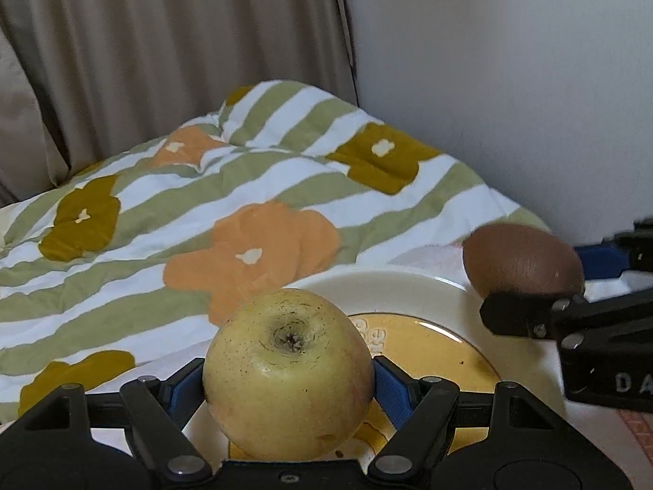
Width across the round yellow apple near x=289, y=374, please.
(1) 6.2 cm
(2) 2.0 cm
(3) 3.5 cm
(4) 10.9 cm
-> (1)
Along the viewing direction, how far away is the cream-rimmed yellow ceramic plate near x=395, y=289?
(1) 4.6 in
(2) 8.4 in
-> (2)
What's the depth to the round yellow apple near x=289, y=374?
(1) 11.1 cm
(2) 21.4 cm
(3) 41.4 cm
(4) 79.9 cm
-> (1)
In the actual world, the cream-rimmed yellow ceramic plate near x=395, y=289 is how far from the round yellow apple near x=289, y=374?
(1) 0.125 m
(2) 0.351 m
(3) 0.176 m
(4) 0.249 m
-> (1)
